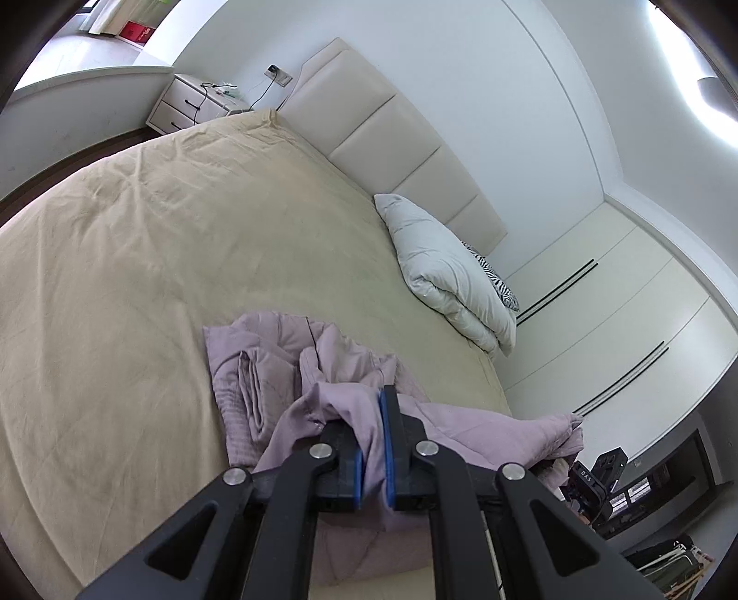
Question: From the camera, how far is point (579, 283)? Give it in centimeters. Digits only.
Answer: 175.8

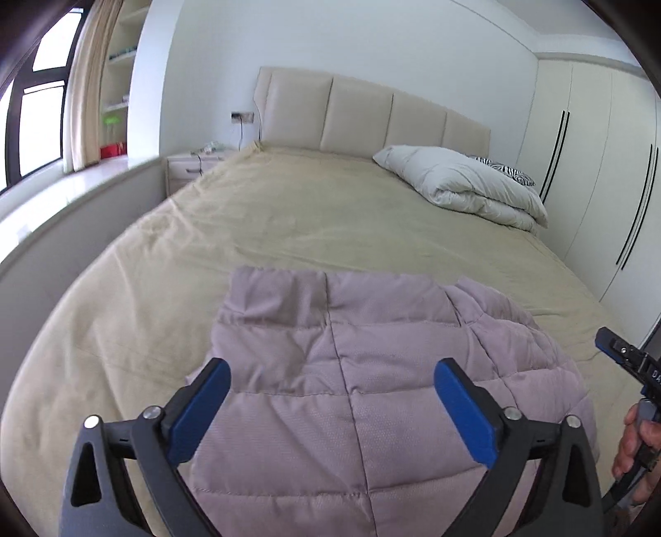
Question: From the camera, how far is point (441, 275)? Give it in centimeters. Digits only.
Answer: 47.4

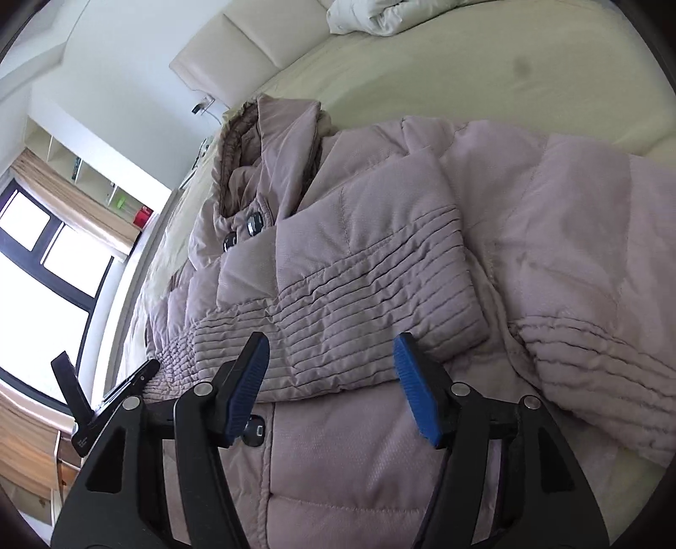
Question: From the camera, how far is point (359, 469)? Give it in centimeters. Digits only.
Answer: 9.5

